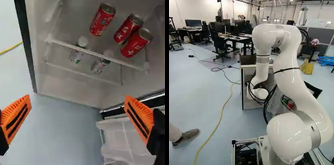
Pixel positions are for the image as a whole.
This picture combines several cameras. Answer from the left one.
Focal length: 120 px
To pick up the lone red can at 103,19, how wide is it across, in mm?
roughly 53mm

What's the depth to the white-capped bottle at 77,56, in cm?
roughly 54.3cm

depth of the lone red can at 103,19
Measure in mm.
roughly 392mm

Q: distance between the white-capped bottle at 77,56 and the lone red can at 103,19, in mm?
roughly 203mm

